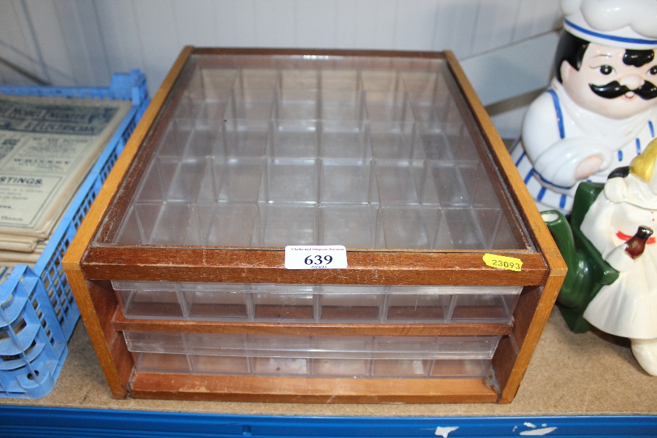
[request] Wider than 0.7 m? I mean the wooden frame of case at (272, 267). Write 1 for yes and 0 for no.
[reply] 0
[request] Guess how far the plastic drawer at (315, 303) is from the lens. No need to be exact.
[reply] ~0.50 m
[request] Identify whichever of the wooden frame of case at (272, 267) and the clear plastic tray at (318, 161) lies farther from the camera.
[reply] the clear plastic tray
